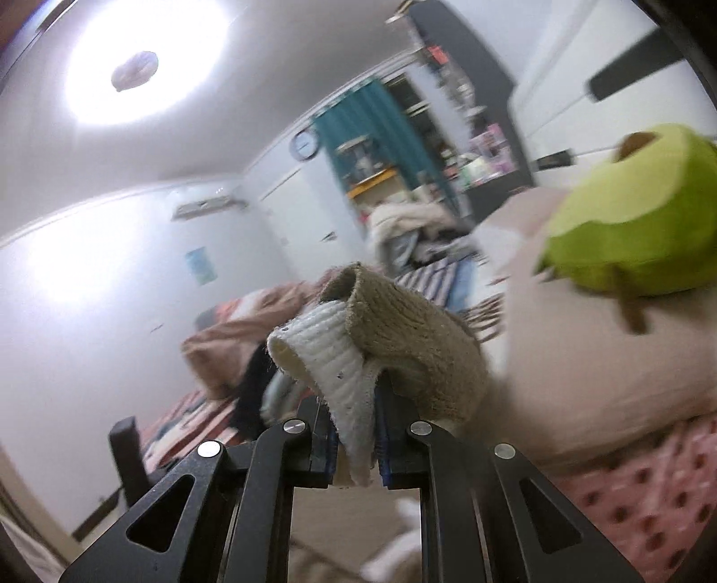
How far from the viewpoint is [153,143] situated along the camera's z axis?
6.025ft

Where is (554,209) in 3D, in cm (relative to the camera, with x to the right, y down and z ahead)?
(62.3, -29.6, 65.2)

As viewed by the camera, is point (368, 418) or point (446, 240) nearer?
point (368, 418)

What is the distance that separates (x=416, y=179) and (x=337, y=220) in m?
1.176

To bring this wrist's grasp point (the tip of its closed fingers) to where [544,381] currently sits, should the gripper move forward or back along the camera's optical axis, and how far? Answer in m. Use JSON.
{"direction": "forward", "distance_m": 0.113}

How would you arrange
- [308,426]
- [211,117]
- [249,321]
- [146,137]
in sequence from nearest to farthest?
[308,426] < [249,321] < [146,137] < [211,117]

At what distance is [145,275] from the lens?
221.9 cm

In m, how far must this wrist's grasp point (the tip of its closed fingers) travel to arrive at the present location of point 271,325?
1.108

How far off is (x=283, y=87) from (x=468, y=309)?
114.86 inches

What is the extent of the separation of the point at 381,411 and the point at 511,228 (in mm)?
968

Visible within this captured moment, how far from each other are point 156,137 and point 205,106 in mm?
568

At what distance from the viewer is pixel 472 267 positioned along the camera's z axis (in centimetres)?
101.6

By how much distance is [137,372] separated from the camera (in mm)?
1882

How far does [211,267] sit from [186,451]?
8.846 ft

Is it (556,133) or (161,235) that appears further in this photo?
(161,235)

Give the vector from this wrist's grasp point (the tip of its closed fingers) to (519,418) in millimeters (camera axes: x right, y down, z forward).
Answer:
(172, 83, 105)

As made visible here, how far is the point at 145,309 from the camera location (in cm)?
213.8

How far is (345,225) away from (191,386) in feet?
8.529

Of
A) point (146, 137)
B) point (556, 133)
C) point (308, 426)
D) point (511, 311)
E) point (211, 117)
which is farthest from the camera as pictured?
point (211, 117)

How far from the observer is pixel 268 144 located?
3262mm

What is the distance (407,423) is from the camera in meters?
0.081

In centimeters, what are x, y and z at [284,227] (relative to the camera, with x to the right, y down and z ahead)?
(-98.6, -111.6, 379.9)

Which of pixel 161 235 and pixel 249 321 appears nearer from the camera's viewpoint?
pixel 249 321

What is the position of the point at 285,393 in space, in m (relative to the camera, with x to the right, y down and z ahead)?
(-0.146, 0.190, 0.562)

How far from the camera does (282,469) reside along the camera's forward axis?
6.1cm

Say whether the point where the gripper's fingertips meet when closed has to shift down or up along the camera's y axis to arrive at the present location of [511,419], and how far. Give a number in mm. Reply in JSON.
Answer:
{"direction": "down", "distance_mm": 85}

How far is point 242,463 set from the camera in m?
0.064
